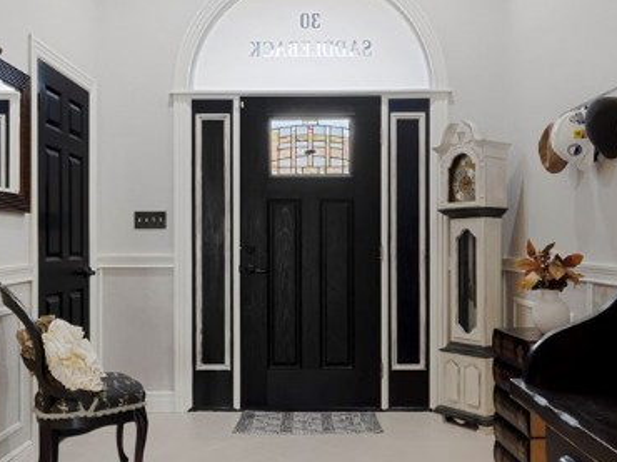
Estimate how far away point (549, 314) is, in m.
2.914
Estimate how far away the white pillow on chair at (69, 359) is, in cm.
282.6
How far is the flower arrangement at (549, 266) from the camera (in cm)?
289.1
